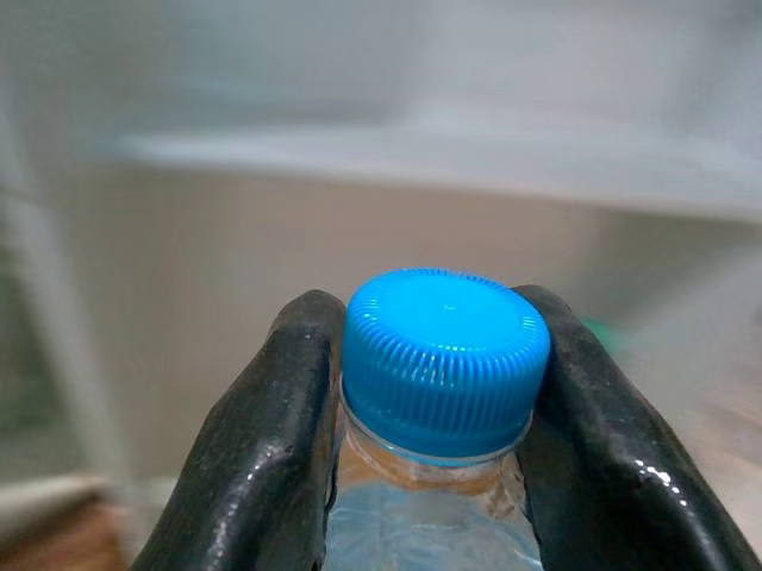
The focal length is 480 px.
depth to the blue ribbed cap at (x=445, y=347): 6.4 cm
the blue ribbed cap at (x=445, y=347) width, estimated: 2.9 cm
